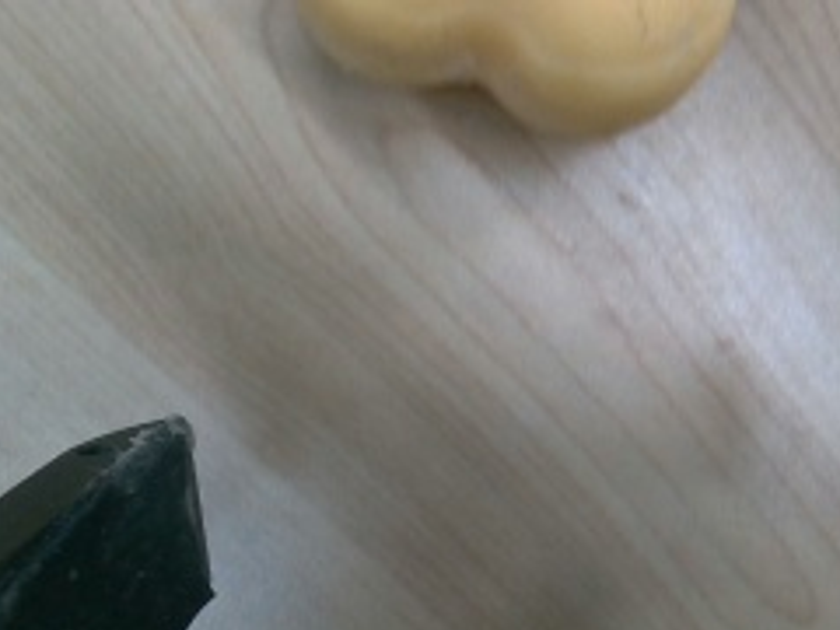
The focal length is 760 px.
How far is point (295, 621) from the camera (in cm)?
11.8
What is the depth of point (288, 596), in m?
0.117
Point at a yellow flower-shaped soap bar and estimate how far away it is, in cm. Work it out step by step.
Location: (582, 61)
Opposite edges: (344, 66), (705, 66)
Span in the image = 705 - 344 = 361 px
True span ~ 4.2 cm
Depth = focal length * true span / span in the image = 760 * 4.2 / 361 = 8.8 cm
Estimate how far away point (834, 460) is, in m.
0.124
